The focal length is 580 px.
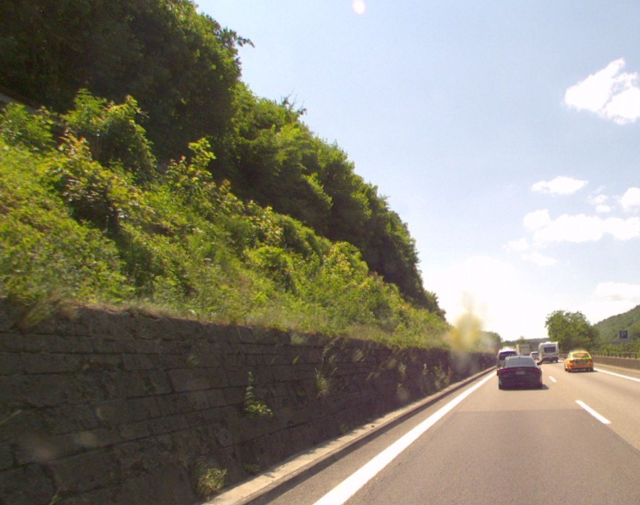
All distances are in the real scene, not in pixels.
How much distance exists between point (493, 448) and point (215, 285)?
6767mm

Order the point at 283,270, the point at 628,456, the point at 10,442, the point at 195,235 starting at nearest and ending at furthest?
the point at 10,442, the point at 628,456, the point at 195,235, the point at 283,270

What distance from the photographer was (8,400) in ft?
15.8

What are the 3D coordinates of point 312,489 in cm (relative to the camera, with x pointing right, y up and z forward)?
(-10, -266, 666)

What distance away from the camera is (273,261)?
686 inches

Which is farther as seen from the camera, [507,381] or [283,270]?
[507,381]

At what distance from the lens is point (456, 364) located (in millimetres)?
31838

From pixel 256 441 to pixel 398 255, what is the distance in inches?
2702

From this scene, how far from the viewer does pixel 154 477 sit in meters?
5.64

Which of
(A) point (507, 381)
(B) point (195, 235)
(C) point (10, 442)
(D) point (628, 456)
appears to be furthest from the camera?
(A) point (507, 381)

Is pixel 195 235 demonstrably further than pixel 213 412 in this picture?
Yes

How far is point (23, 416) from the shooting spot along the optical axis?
479 centimetres

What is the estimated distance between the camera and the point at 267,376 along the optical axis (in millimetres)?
8810

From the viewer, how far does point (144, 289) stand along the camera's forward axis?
9927 mm

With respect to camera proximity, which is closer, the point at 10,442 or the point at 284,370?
the point at 10,442

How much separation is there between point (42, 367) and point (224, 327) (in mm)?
3227

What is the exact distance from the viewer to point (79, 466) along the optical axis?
4982 millimetres

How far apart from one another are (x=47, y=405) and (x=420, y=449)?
5.54m

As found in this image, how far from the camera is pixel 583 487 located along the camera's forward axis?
18.6 ft

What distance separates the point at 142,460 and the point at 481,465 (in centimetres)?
409

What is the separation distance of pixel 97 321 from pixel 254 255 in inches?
508

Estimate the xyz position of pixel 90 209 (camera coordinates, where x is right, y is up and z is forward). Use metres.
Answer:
(-3.34, 0.56, 10.76)

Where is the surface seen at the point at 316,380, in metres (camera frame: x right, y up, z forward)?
(-0.02, -2.21, 10.49)
